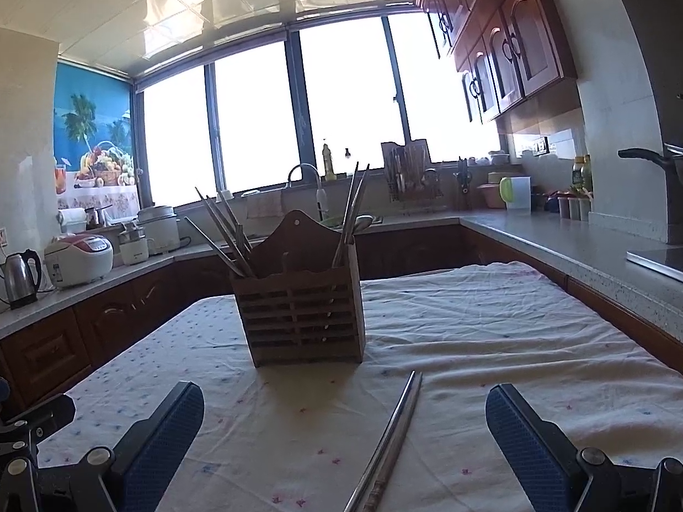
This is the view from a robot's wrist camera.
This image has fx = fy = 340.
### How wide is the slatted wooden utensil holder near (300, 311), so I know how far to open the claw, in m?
About 0.152 m

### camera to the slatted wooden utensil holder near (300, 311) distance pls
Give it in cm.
About 39.4 cm

